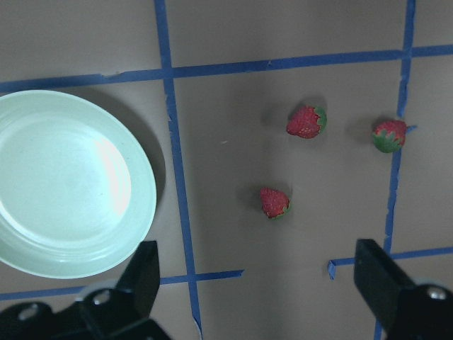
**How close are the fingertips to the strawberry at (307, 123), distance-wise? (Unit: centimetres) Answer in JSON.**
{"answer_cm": 18.3}

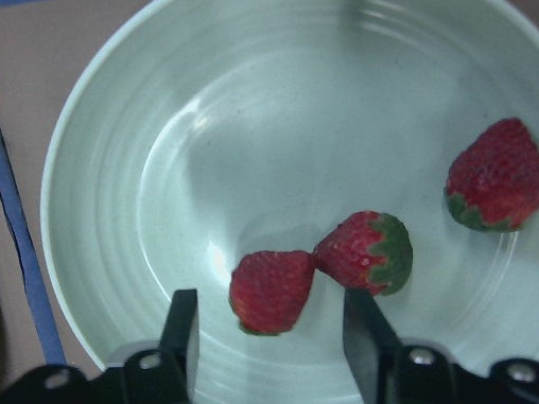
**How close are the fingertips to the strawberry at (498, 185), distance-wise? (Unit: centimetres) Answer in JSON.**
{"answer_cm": 8.6}

